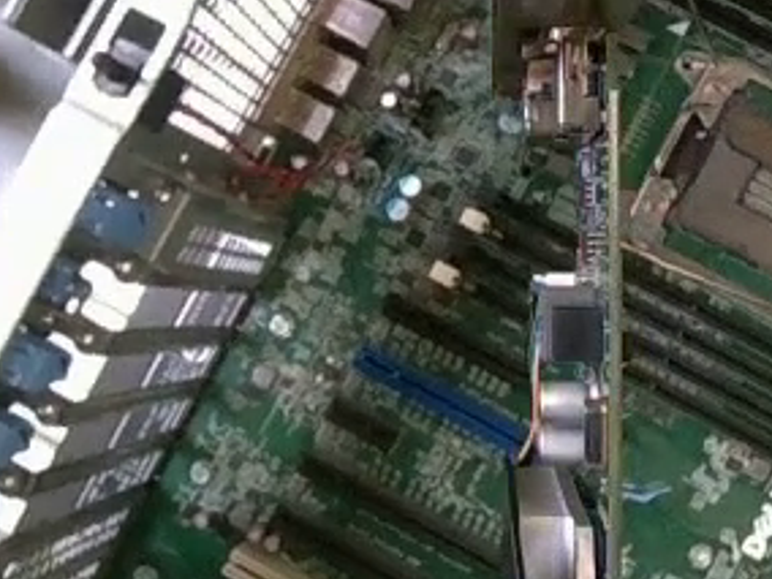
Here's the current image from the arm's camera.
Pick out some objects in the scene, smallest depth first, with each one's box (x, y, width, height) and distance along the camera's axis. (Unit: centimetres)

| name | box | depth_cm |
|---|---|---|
| blue plastic latch | [76, 179, 74, 74] | 25.7 |
| black RAM slot | [299, 451, 201, 120] | 36.4 |
| blue PCIe slot | [353, 345, 174, 112] | 36.5 |
| black RAM slot | [323, 397, 77, 54] | 36.7 |
| black RAM slot | [383, 294, 144, 89] | 37.0 |

